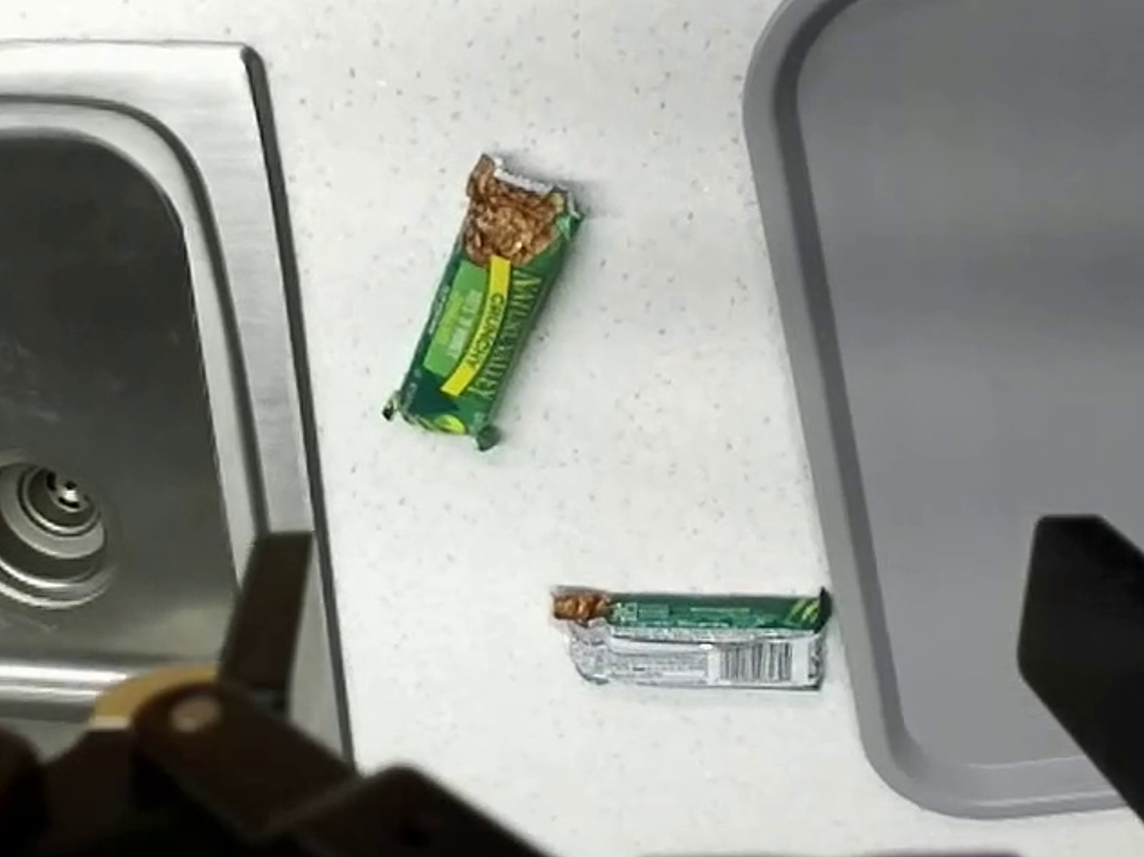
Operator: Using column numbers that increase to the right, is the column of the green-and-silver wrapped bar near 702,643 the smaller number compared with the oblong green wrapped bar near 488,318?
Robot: no
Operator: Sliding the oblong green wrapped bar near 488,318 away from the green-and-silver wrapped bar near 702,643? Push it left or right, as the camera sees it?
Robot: left
